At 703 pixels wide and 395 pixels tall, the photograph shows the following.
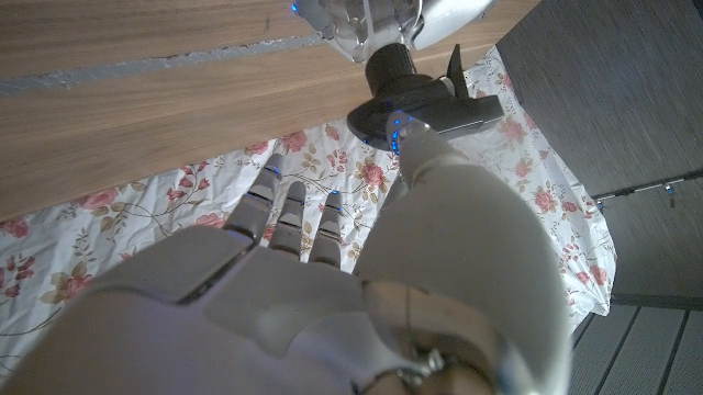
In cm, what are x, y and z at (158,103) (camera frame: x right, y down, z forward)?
(-26.1, -12.6, 32.5)

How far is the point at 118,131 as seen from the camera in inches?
13.09

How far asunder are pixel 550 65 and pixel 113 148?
2099mm

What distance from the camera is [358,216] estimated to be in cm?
59.5

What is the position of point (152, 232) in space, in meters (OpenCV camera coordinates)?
(-0.380, 0.045, 0.457)

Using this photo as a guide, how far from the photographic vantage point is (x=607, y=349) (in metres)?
1.50

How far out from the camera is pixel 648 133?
131.9 centimetres

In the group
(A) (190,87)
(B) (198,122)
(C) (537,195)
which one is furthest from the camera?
(C) (537,195)

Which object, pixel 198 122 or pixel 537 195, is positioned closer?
pixel 198 122

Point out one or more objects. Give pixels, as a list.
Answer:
- black cap (416,97)

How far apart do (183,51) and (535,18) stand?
2.01 metres

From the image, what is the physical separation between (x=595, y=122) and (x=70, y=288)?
2.26 m

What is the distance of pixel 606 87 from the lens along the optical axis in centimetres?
137.7

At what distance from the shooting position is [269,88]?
0.41 meters

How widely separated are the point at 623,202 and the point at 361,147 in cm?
183.6

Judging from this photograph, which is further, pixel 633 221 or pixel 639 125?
pixel 633 221

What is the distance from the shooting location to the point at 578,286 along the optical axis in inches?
30.54

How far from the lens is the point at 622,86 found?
1.33 m
